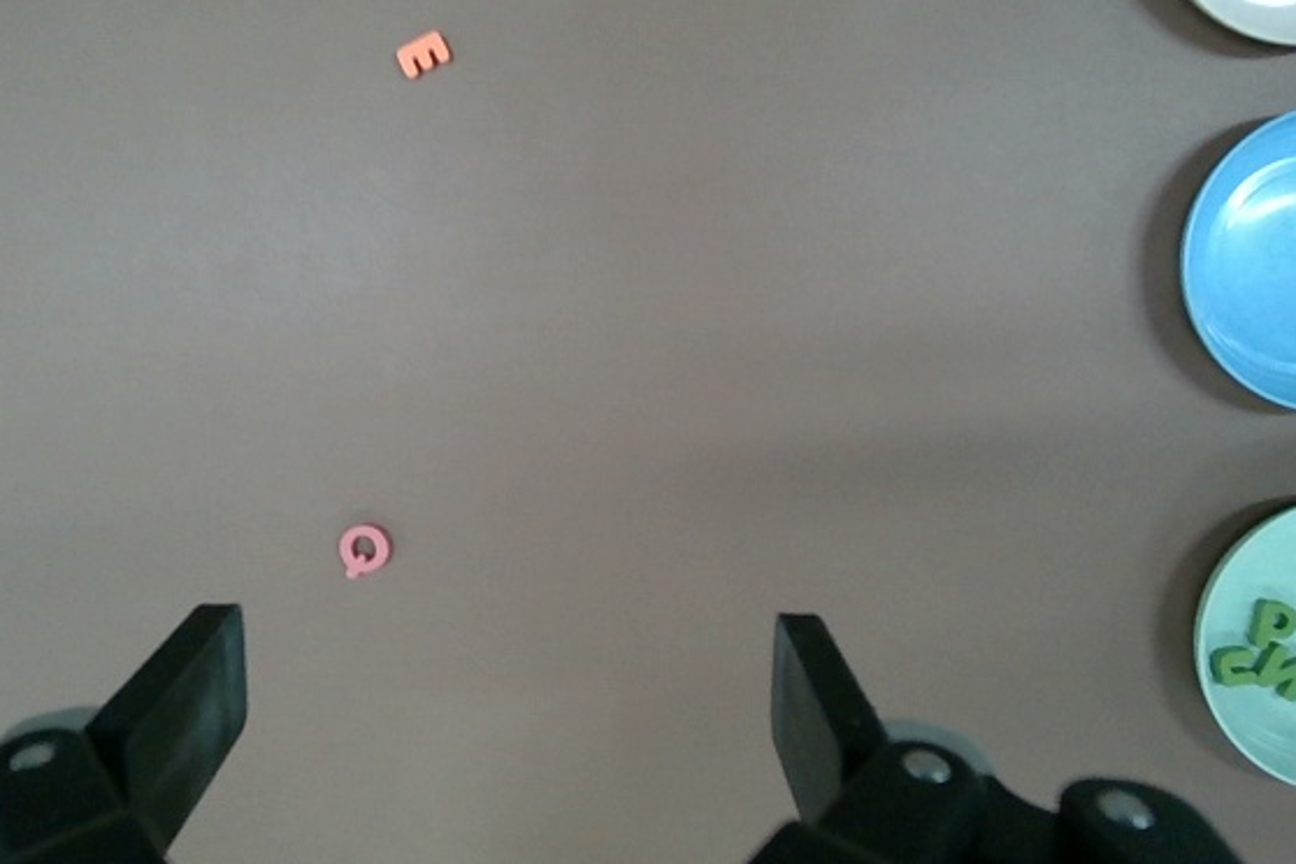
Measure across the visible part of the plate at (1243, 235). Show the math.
True size ~ 15.3 cm
Edge pixels: (1241, 142), (1241, 382)
Apparent size = 382 - 142 = 240 px
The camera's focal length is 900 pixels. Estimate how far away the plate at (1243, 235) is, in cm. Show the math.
Depth = focal length * true size / apparent size = 900 * 15.3 / 240 = 57.4 cm
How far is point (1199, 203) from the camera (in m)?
0.568
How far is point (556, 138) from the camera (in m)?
0.596
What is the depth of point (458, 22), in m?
0.593
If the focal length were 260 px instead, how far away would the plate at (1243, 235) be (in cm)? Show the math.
Depth = focal length * true size / apparent size = 260 * 15.3 / 240 = 16.6 cm
